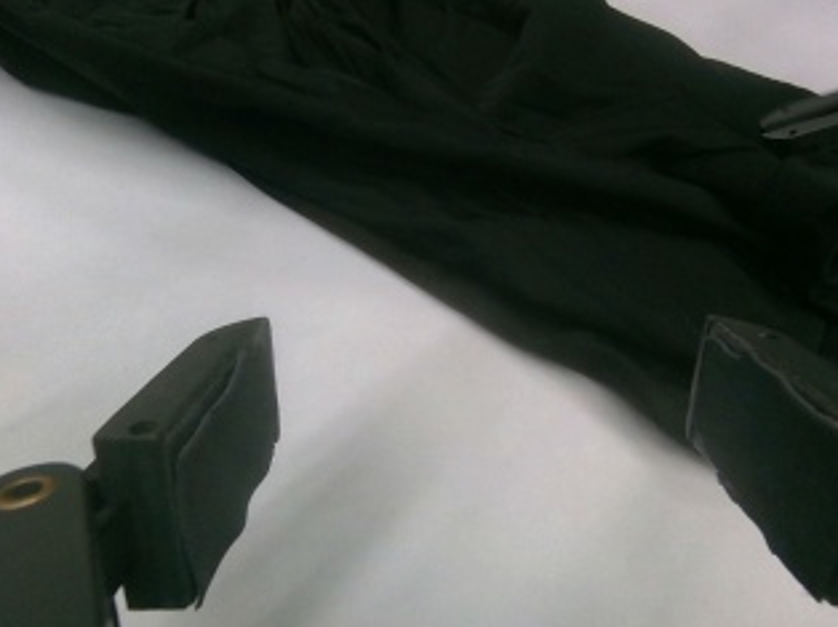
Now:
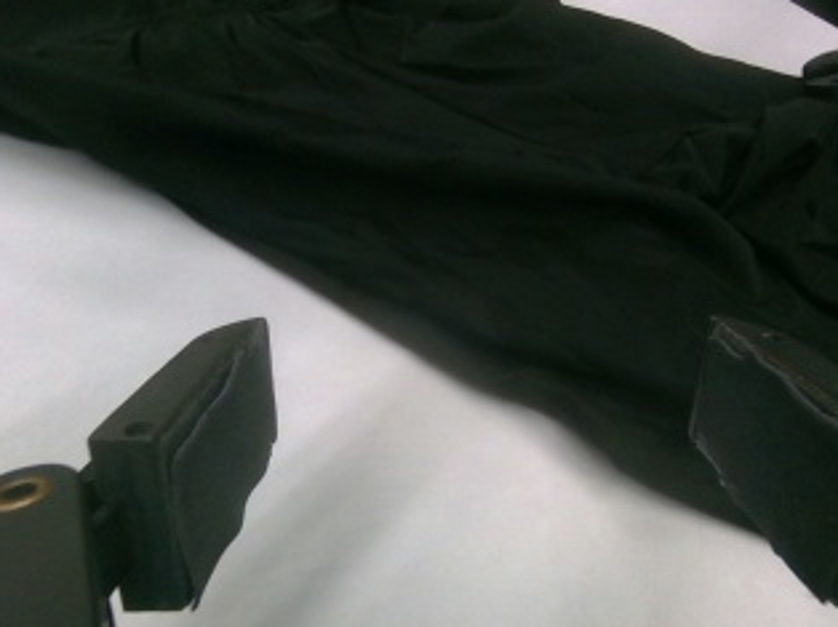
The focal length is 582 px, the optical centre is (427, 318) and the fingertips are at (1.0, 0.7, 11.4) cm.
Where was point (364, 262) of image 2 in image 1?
[417, 229]
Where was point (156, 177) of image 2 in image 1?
[215, 145]
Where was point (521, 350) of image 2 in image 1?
[568, 317]
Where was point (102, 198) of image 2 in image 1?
[168, 162]
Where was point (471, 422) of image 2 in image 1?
[516, 385]
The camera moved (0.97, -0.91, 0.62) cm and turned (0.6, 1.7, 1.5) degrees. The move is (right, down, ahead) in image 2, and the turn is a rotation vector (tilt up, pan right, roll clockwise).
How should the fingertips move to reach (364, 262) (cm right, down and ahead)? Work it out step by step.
In image 1: (417, 229)
Lens distortion: small
Corrected for the turn = (417, 229) rotated by (-0.6, -1.7, -1.5) degrees = (397, 236)
Shift in x = 397 - 364 = 33 px
Pixels from centre = 397 - 427 = -30 px
Depth = (focal length * move right - pixels from centre * move ahead) / shift = (582 * 0.97 - (-30) * 0.62) / 33 = (564.54 - (-18.6)) / 33 = 583.14 / 33 = 17.7 cm
Right of the camera = (x - centre x) * depth / focal length = (364 - 427) * 17.7 / 582 = -1.9 cm
Down from the camera = (y - centre y) * depth / focal length = (262 - 318) * 17.7 / 582 = -1.7 cm
From the fingertips = (right, down, depth) - fingertips = (-1.9, -1.7, 17.7) - (1.0, 0.7, 11.4) = (-2.9, -2.4, 6.3) cm
Between the fingers? no
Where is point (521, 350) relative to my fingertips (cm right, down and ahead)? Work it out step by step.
In image 1: (568, 317)
Lens distortion: small
Corrected for the turn = (568, 317) rotated by (-0.6, -1.7, -1.5) degrees = (550, 320)
Shift in y = 320 - 350 = -30 px
Pixels from centre = 320 - 318 = 2 px
Depth = (focal length * move down - pixels from centre * move ahead) / shift = (582 * (-0.91) - 2 * 0.62) / (-30) = (-529.62 - 1.24) / (-30) = -530.86 / (-30) = 17.7 cm
Right of the camera = (x - centre x) * depth / focal length = (521 - 427) * 17.7 / 582 = 2.9 cm
Down from the camera = (y - centre y) * depth / focal length = (350 - 318) * 17.7 / 582 = 1.0 cm
From the fingertips = (right, down, depth) - fingertips = (2.9, 1.0, 17.7) - (1.0, 0.7, 11.4) = (1.9, 0.3, 6.3) cm
Between the fingers? no
